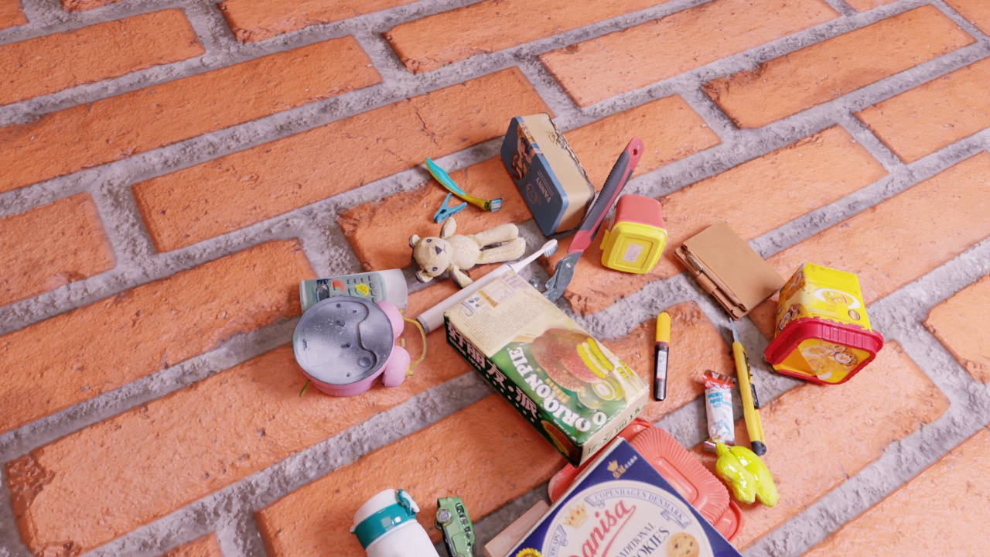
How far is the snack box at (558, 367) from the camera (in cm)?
84.1
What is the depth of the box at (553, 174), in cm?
100.9
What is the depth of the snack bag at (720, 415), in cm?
87.7
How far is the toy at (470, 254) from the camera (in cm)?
93.9
